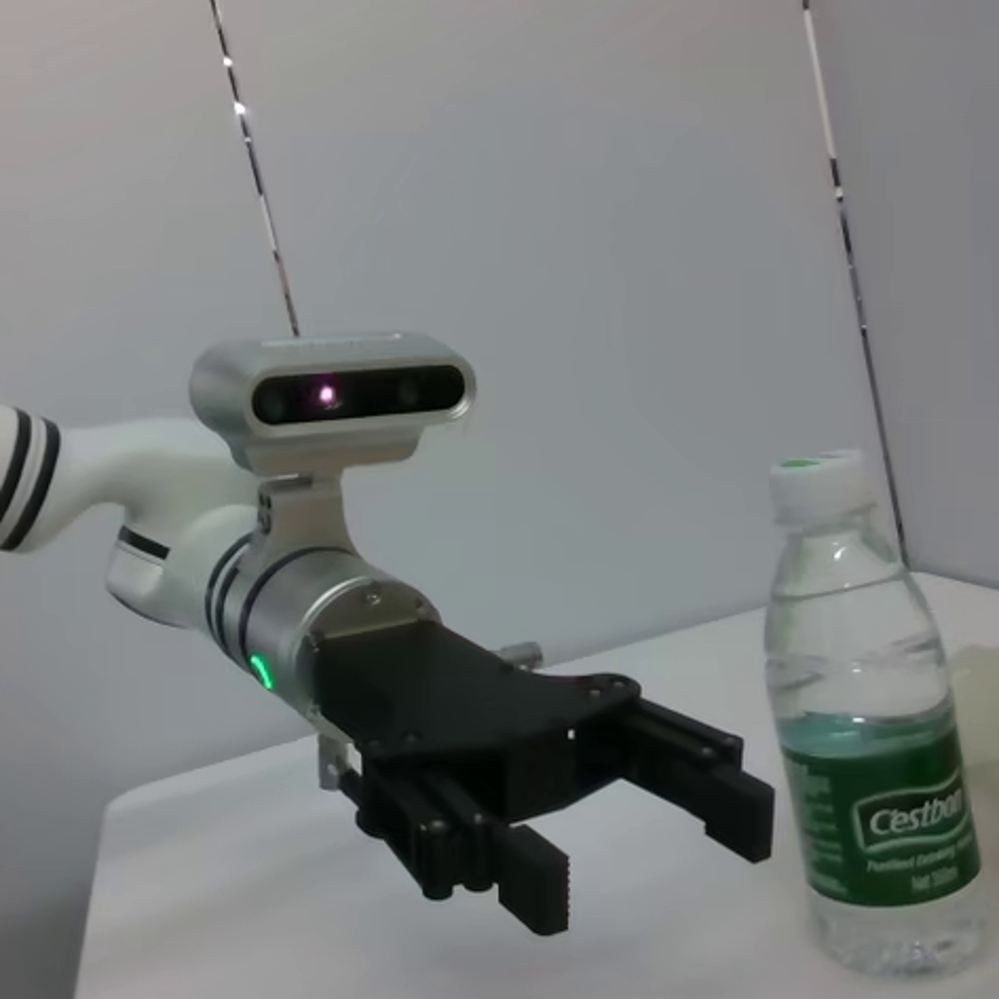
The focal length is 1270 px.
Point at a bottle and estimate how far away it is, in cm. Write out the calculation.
Position in the image: (858, 676)
Edge pixels: (778, 733), (951, 702)
Size in the image = sqrt((951 - 778)^2 + (733 - 702)^2) = 176 px
Real size ≈ 5.7 cm
Depth = focal length * real size / size in the image = 1270 * 5.7 / 176 = 41.1 cm
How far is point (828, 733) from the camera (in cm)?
42.6
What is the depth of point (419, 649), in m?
0.433
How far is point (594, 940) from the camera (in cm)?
51.0
